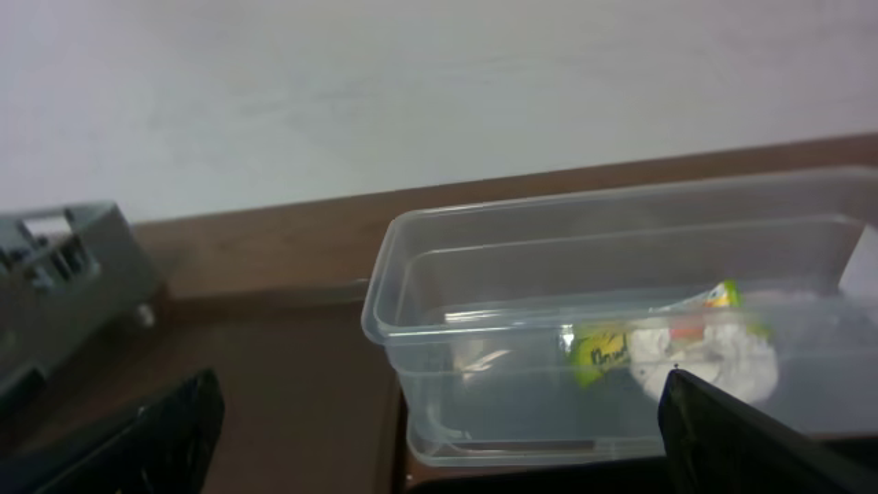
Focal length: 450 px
Report fingertip-to-tub at (550, 275) range. Give it in centimetres. A rough figure will do.
Answer: 26
Estimate the left/right move needed to align the gripper with the rack at (62, 268). Give it in centimetres. A rough figure will do. Positive means right.
Answer: -33
tcp to the rack at (62, 268) along the approach axis, how far
Give it in centimetres. A rough figure will do.
Answer: 27
